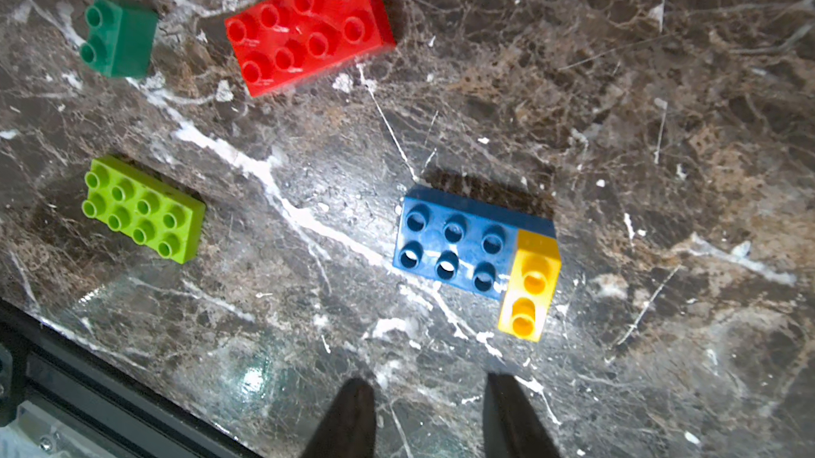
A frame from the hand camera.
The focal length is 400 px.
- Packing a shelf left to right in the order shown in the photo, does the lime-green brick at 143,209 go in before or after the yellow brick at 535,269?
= before
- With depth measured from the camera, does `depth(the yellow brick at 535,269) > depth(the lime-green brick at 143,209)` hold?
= no
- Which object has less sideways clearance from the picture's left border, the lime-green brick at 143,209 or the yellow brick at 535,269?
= the lime-green brick
